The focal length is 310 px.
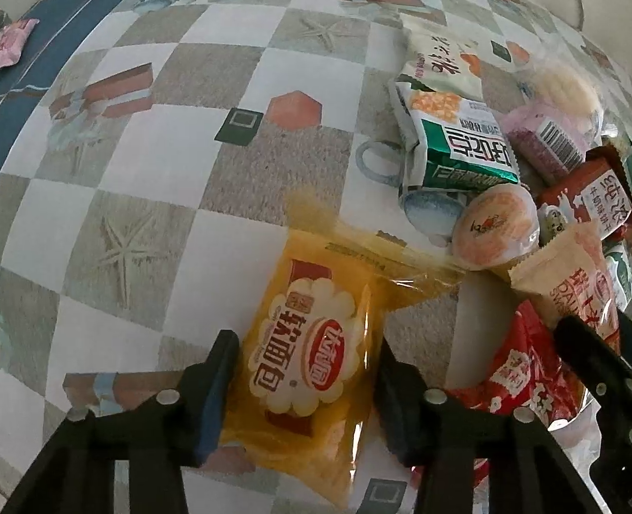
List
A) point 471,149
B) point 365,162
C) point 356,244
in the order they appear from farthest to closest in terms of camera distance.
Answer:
point 365,162, point 471,149, point 356,244

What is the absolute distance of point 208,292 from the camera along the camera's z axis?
131 mm

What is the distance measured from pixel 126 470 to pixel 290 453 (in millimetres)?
97

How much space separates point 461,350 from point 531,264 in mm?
53

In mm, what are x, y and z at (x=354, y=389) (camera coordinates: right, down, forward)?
(12, 39, 86)

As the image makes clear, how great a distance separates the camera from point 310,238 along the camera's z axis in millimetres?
107

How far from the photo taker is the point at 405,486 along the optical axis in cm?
11.4

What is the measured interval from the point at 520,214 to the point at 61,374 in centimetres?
23.1

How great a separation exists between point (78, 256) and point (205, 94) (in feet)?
0.383

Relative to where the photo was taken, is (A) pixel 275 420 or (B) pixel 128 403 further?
(B) pixel 128 403

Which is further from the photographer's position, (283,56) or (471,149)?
(283,56)

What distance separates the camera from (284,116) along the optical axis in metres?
0.157

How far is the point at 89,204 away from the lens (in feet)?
0.446

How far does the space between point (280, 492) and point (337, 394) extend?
0.241 ft

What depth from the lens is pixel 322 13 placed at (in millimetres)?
187

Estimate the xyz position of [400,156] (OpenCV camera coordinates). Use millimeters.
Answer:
(46, -53, 157)

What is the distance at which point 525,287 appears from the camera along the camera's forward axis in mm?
108

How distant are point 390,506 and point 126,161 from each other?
8.82 inches

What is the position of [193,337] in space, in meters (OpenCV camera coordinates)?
(-0.053, 0.035, 0.126)

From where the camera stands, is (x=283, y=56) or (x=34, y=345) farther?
(x=283, y=56)

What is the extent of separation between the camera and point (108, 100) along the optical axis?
0.154m

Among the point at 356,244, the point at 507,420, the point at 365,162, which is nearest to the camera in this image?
the point at 507,420

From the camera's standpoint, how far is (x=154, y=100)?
15.5 centimetres
